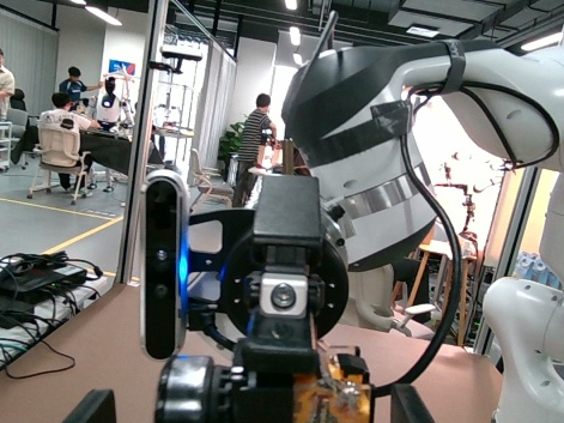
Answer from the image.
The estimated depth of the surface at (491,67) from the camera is 49.6 cm.
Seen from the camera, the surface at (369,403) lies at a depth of 17.9 cm.
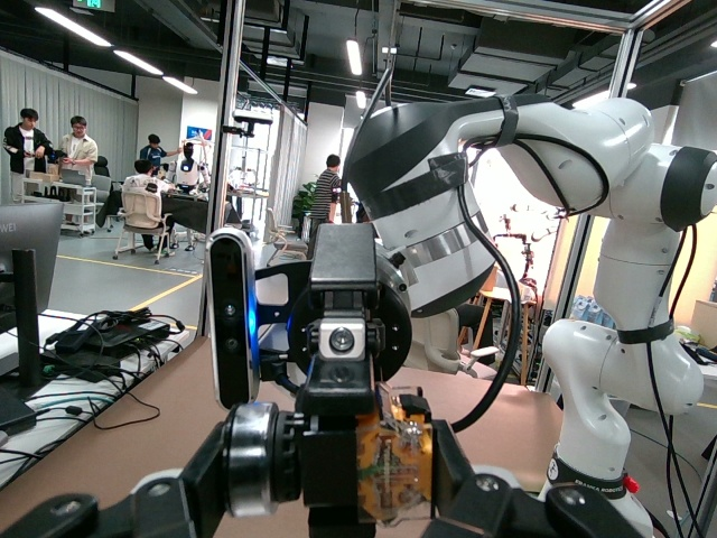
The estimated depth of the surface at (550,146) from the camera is 48.9 cm.
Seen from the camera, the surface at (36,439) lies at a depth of 84.6 cm.
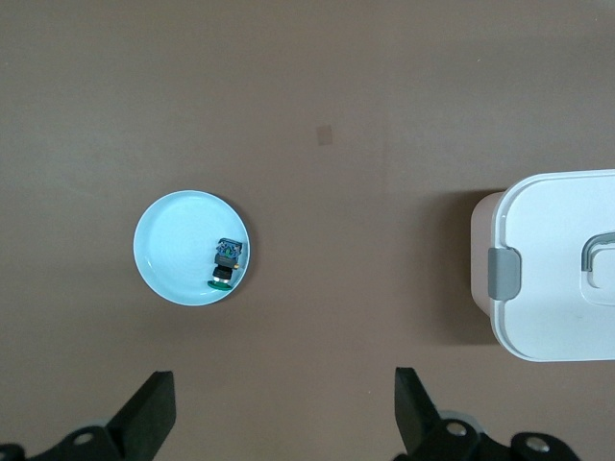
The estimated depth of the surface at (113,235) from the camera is 60.3 cm.
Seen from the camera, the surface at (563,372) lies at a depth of 62.5 cm.
